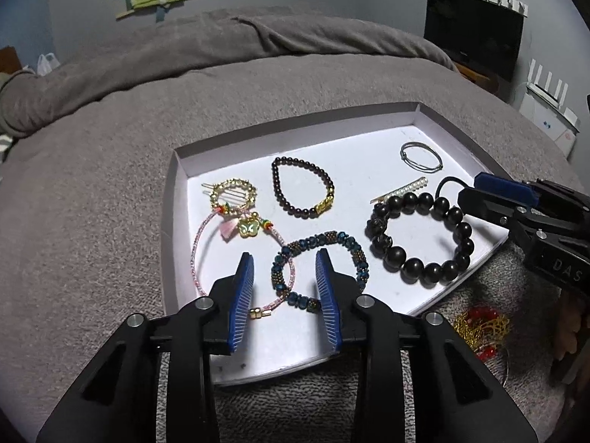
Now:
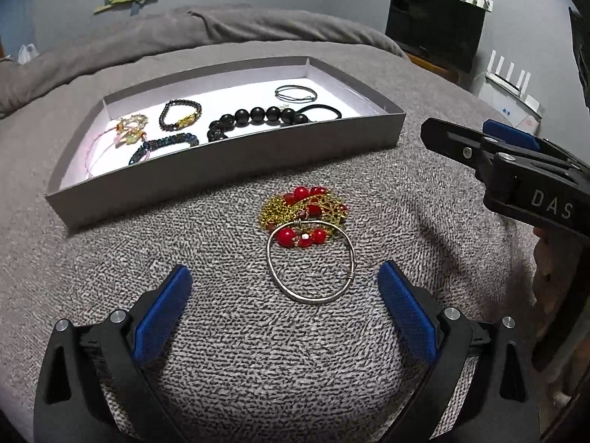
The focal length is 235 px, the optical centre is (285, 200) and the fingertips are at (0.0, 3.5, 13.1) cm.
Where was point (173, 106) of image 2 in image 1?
[282, 166]
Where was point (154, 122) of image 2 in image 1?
[266, 194]
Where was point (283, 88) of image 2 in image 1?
[407, 148]
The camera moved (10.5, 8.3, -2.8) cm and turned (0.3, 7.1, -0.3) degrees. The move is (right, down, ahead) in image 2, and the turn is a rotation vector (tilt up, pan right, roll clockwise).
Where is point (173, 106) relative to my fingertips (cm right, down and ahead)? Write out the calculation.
Match in image 1: (282, 166)
Lens distortion: too large to triangulate
Estimated depth ≈ 24.3 cm
Right of the camera ≈ -13.4 cm
Down from the camera ≈ -11.3 cm
Offset = (right, down, depth) - fingertips = (-13.4, -11.3, 24.3) - (0.0, 3.5, 13.1) = (-13.4, -14.8, 11.2) cm
Is that point where the fingertips would close? no
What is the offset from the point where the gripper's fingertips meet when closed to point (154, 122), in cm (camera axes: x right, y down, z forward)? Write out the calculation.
Match in image 1: (266, 194)
Lens distortion: too large to triangulate
Estimated depth ≈ 21.9 cm
Right of the camera ≈ -14.4 cm
Down from the camera ≈ -8.6 cm
Offset = (right, down, depth) - fingertips = (-14.4, -8.6, 21.9) - (0.0, 3.5, 13.1) = (-14.4, -12.1, 8.8) cm
Is that point where the fingertips would close? no
